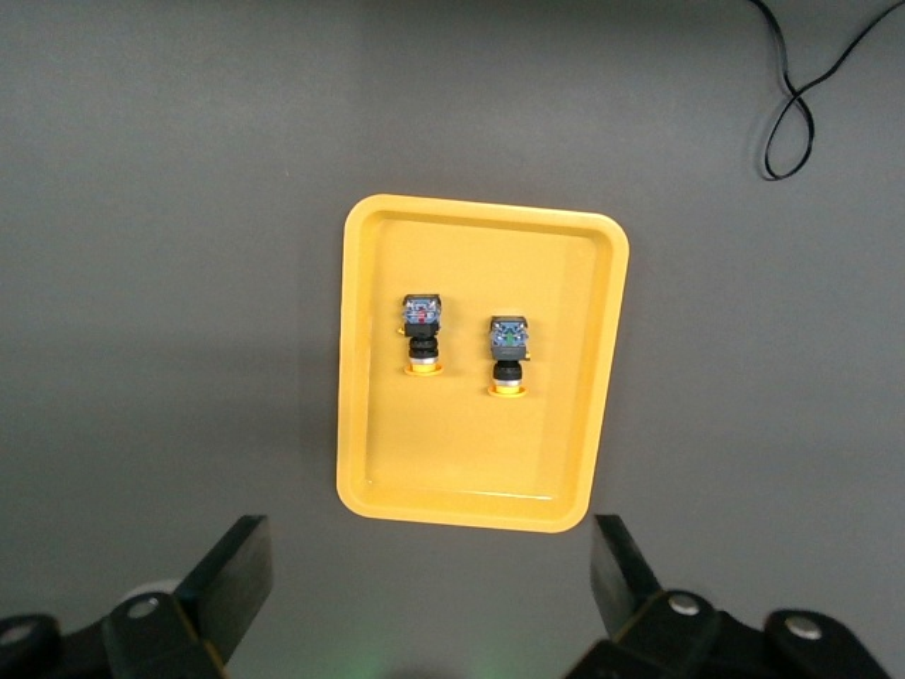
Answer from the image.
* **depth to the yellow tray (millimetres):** 529
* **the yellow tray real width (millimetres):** 262
